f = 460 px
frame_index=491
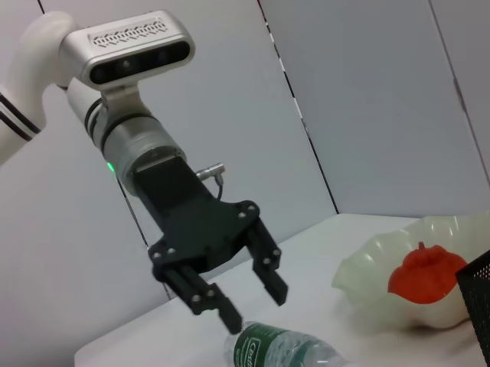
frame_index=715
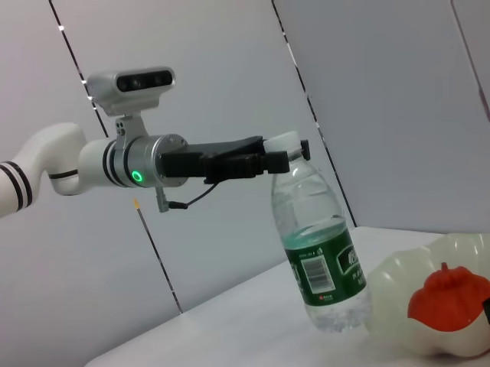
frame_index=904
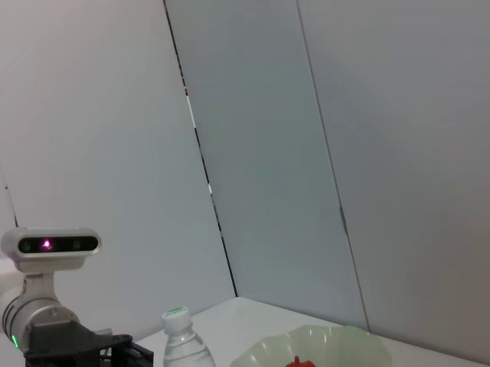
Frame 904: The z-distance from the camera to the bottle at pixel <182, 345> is 0.53 m.
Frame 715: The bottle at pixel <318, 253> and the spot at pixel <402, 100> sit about 0.42 m from each other.
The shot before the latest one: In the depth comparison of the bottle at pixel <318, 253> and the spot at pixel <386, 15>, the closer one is the bottle at pixel <318, 253>.
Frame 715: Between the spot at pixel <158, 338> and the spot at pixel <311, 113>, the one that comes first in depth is the spot at pixel <158, 338>.
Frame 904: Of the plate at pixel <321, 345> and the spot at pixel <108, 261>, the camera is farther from the spot at pixel <108, 261>.
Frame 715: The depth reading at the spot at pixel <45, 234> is 0.85 m.
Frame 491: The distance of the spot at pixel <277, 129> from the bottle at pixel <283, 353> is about 0.65 m.
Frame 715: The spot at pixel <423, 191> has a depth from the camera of 0.78 m.
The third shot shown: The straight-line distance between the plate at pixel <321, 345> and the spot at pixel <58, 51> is 0.76 m.
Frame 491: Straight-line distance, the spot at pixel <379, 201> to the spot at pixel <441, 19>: 0.38 m.
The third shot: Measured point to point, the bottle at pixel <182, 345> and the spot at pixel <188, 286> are 0.55 m apart.
